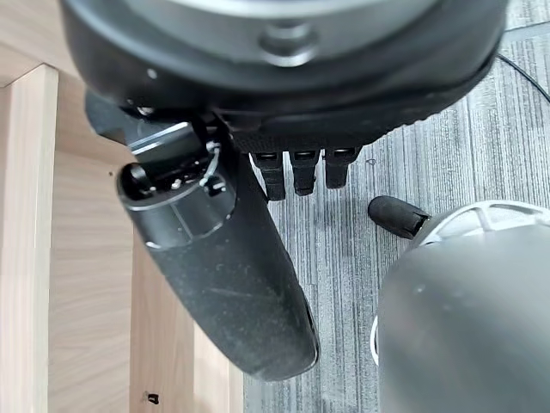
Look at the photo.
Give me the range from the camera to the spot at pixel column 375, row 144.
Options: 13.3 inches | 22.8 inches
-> 22.8 inches
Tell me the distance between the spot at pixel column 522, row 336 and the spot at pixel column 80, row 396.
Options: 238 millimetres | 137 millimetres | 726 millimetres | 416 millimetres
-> 726 millimetres
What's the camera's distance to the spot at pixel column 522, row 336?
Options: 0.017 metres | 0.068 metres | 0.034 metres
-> 0.068 metres
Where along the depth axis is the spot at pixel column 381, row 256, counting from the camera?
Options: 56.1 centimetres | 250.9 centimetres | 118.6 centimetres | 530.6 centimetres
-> 56.1 centimetres
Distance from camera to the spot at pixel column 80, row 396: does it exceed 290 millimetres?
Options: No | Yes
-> Yes
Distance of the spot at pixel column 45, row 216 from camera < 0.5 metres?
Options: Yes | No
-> Yes
